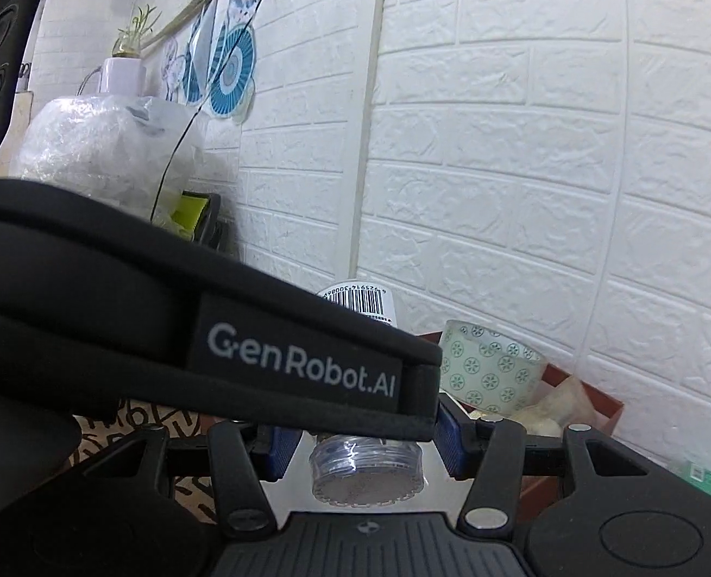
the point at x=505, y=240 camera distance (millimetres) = 392
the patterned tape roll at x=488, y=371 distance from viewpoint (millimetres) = 269
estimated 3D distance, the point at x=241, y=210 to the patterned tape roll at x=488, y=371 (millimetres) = 648
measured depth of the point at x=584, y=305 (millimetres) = 337
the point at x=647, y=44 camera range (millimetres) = 244
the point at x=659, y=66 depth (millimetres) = 241
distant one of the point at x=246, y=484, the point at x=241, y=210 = point at x=241, y=210
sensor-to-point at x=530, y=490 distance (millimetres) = 182
